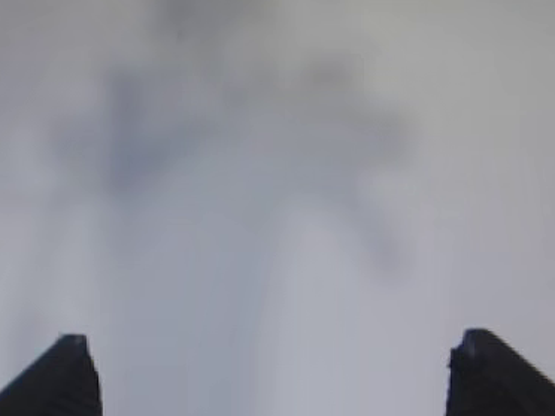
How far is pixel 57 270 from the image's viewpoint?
346 millimetres

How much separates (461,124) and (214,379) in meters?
0.169

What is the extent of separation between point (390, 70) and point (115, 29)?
0.137 meters

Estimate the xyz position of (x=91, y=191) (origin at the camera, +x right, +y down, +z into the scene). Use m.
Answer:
(-0.089, -0.008, 0.352)

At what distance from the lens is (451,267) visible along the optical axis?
344 mm

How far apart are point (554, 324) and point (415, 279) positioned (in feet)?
0.216

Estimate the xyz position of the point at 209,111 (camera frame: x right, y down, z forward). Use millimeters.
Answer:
(-33, -47, 357)

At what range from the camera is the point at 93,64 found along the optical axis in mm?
360

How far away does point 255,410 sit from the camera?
13.25 inches

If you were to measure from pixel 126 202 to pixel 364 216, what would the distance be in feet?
0.375

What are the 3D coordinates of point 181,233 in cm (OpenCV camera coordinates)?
(-4.6, 1.2, 34.8)

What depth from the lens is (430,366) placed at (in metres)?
0.338

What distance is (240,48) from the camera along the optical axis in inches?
14.21

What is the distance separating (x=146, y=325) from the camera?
1.123 feet

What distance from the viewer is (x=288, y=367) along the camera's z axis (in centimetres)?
33.9

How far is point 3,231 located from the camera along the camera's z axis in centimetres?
34.9

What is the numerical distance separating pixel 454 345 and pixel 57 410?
26.8 cm

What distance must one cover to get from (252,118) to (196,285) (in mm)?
85
